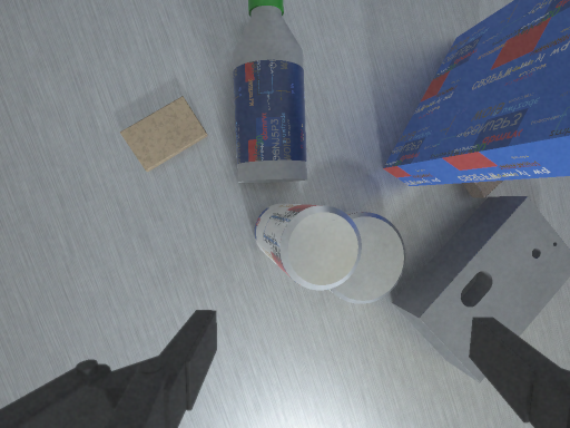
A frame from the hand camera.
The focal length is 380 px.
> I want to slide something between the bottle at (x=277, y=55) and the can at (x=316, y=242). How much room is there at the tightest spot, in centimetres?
2 centimeters
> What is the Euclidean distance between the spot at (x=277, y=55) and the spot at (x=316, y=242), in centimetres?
16 centimeters
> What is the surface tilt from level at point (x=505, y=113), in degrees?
90 degrees
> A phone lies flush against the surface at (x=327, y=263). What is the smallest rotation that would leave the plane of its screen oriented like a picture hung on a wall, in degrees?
90 degrees
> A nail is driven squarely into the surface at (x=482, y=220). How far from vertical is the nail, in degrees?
90 degrees
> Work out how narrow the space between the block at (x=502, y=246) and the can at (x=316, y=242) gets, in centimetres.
11 centimeters
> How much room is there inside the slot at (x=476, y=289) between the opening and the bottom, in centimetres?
2 centimeters
